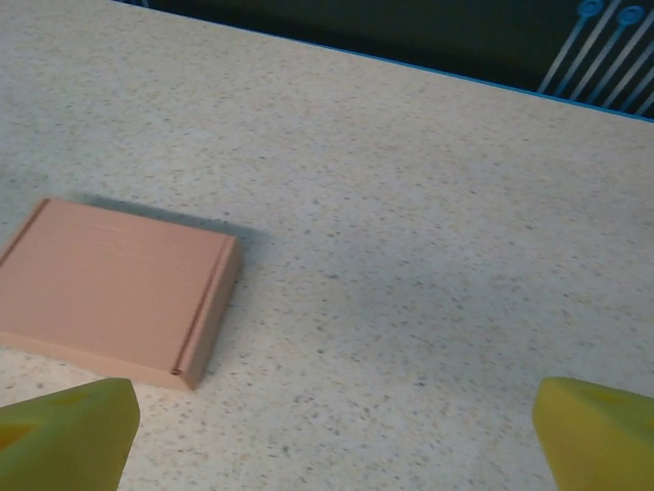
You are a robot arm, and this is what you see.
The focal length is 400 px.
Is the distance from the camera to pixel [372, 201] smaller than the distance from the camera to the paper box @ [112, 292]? no
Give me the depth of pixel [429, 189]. around 37.0 cm
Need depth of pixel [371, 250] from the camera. around 33.5 cm
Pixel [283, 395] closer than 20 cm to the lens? no
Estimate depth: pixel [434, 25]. around 44.0 cm
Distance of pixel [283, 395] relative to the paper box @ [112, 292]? around 13.3 cm
